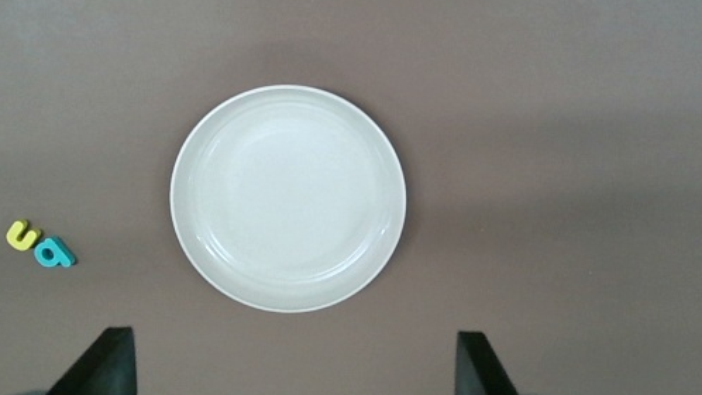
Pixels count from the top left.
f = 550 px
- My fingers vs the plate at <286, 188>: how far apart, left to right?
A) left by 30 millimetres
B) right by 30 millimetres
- A
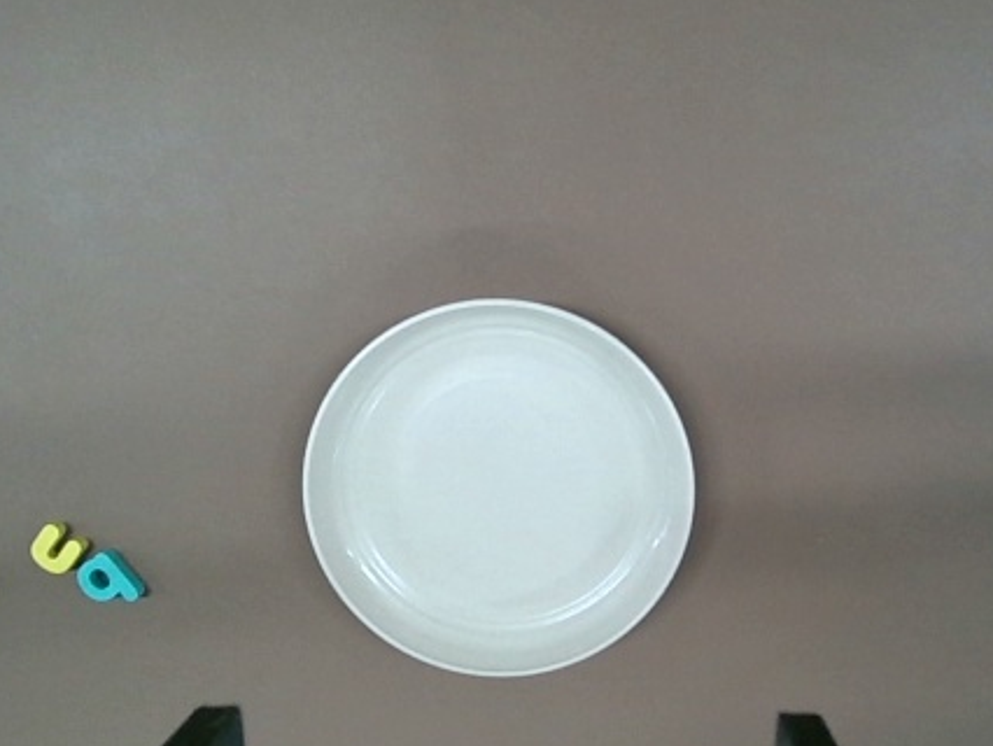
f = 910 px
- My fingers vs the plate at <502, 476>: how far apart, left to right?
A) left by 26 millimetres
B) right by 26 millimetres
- A
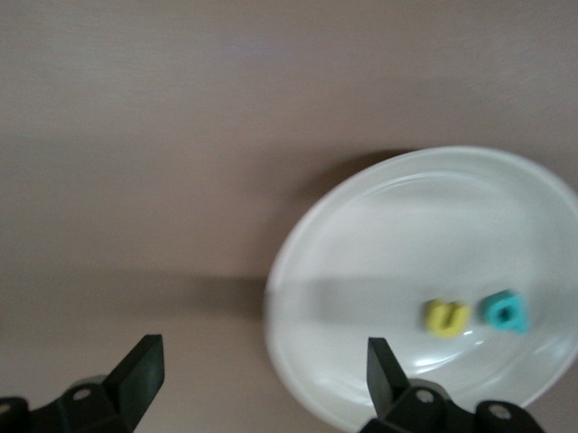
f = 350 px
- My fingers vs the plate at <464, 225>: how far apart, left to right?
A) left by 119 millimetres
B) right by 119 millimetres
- B
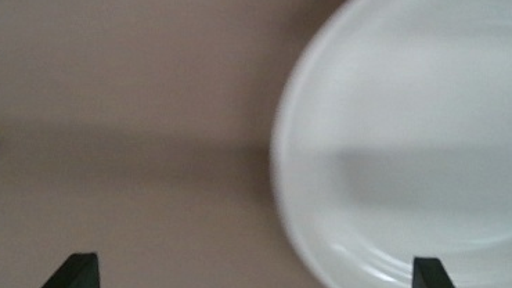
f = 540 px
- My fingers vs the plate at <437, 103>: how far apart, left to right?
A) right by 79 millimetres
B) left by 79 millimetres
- A
